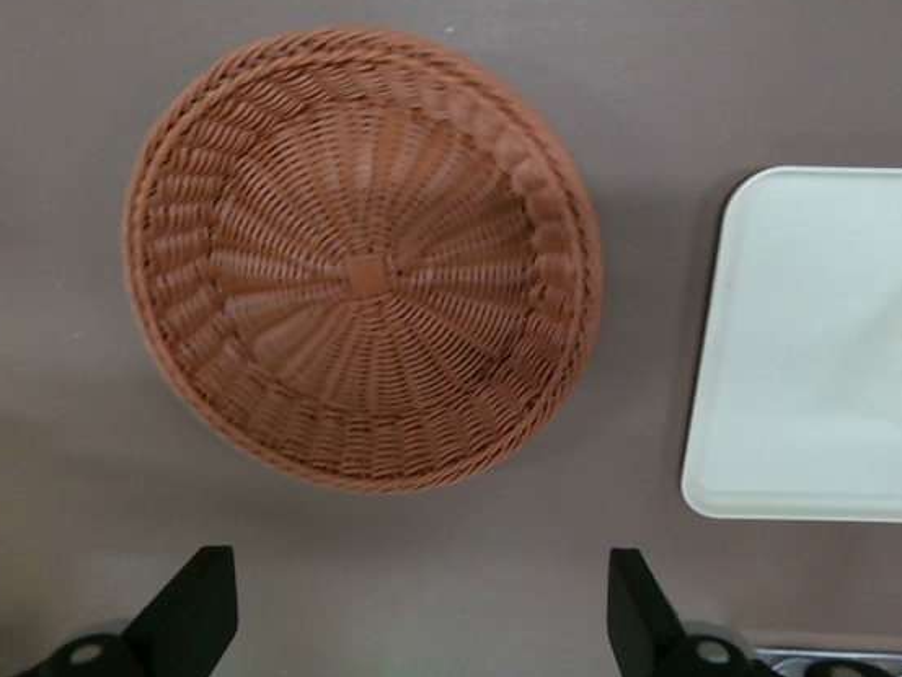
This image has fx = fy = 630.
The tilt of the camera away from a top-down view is 22 deg.
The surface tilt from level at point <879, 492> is 0 deg.
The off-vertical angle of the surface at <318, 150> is 86 deg.
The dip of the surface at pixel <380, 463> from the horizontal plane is 52 deg.
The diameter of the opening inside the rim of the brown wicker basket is 27 centimeters.
